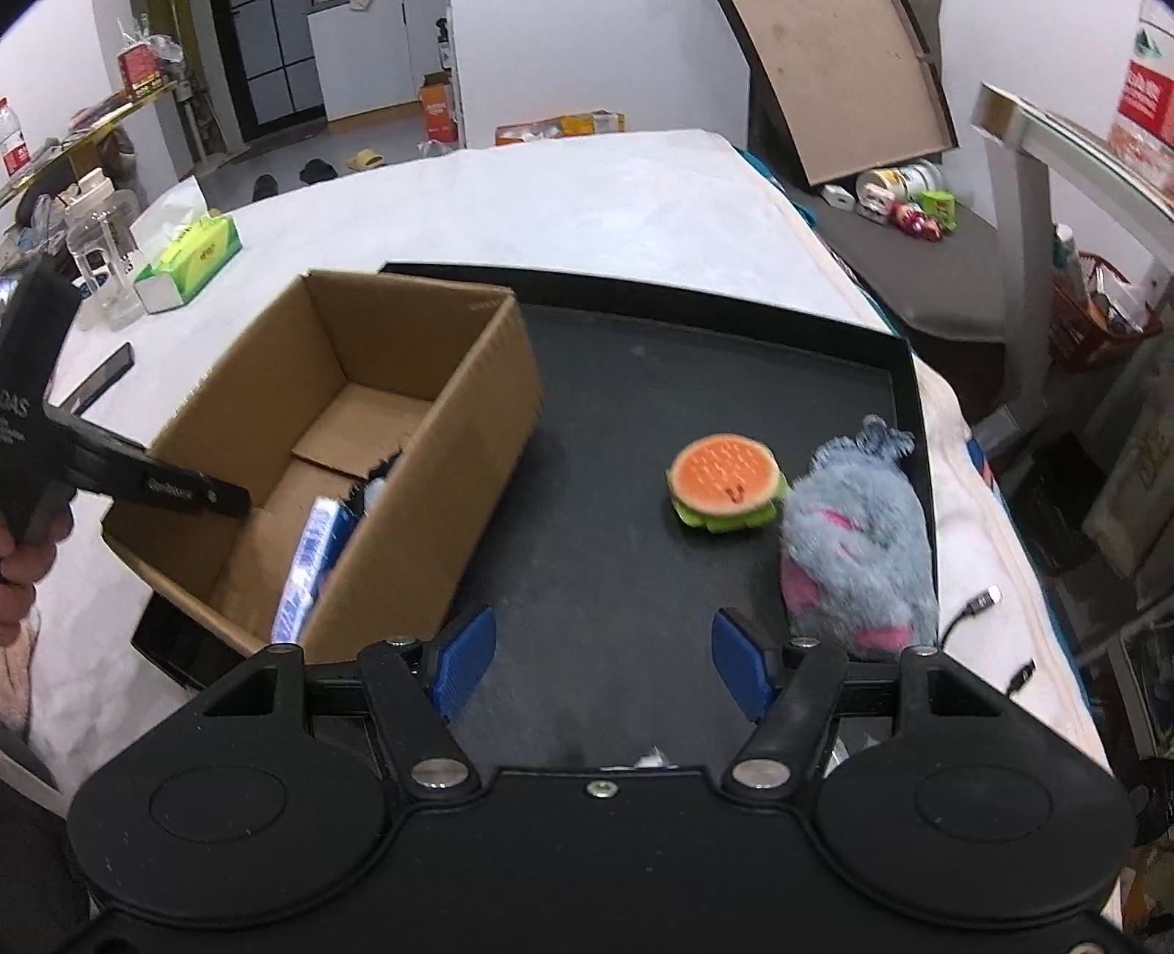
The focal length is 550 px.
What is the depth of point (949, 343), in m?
0.465
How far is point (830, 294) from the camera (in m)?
0.429
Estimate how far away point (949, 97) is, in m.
0.656
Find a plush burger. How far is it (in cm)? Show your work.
Location: (726, 483)
Edges: (669, 490), (782, 473)
Size in the image = √((782 - 669)² + (490 - 473)²) = 114 px
Actual size ≈ 6.2 cm
Distance from the camera = focal length · actual size / size in the image = 550 · 6.2 / 114 = 29.9 cm
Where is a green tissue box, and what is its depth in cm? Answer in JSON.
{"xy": [191, 260], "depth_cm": 48.3}
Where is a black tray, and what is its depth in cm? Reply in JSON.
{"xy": [660, 411], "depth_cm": 34.5}
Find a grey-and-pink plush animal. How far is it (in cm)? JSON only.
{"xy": [855, 550], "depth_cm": 22.1}
